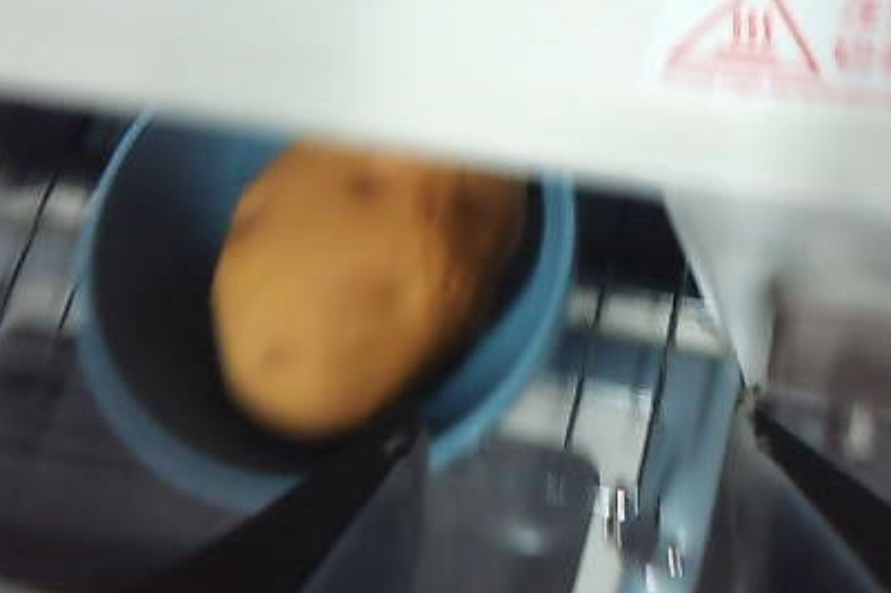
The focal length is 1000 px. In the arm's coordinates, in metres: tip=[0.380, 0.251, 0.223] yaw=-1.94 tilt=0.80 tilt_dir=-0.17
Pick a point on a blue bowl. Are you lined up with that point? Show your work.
Blue bowl: pixel (174, 178)
Going straight down, the gripper lands at: (697, 569)
Gap right in the image ≈ -0.132 m
Gap up in the image ≈ 0.094 m
Image right, in the arm's axes = (cos(yaw), sin(yaw)) = (cos(-1.94), sin(-1.94)) = (-0.361, -0.933)
Image up, in the arm's axes = (-sin(yaw), cos(yaw)) = (0.933, -0.361)
Move = gap right × image right + gap up × image up = -0.132 × (-0.361, -0.933) + 0.094 × (0.933, -0.361) = (0.135, 0.089) m
New position = tip + move = (0.380, 0.251) + (0.135, 0.089) = (0.515, 0.340) m
Length of the move = √(0.135² + 0.089²) = 0.162 m
Lined up (within 0.02 m)? 0.162 ≥ 0.02, so no
